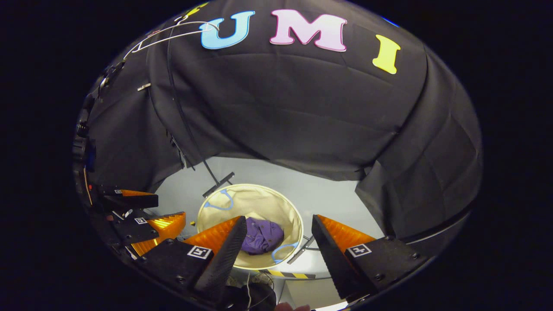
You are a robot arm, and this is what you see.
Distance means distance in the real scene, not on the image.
point-to-point distance the point at (301, 126)–the point at (380, 203): 894 mm
straight-line distance the point at (347, 137) to the point at (315, 84): 412 mm
camera range gap the point at (210, 154) over the point at (284, 81): 533 mm
the point at (301, 126) depth estimate: 761 mm
distance from camera to the point at (347, 137): 765 mm
range to the point at (287, 120): 746 mm
measured depth of the point at (380, 203): 803 mm
